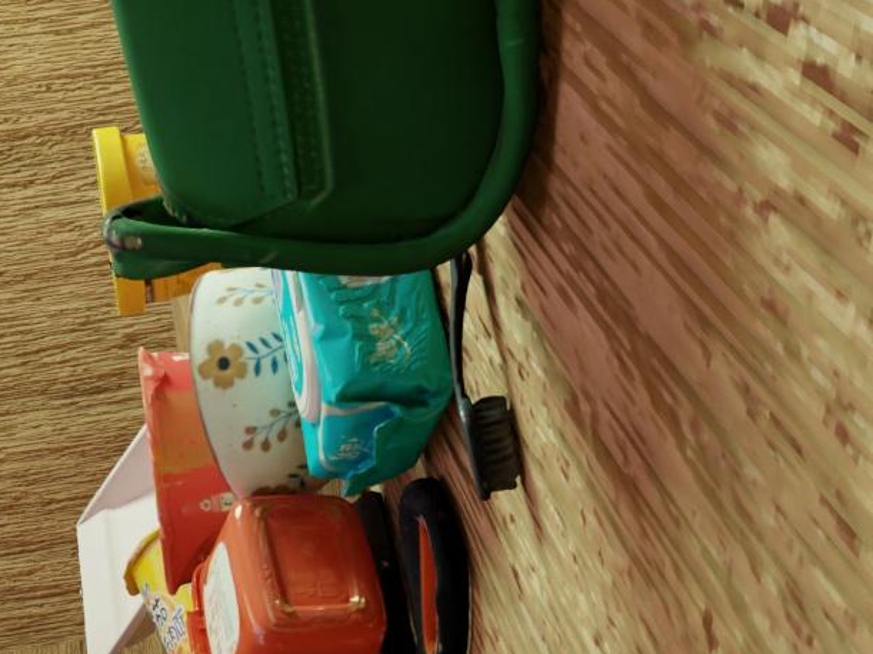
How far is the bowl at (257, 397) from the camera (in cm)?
59.6
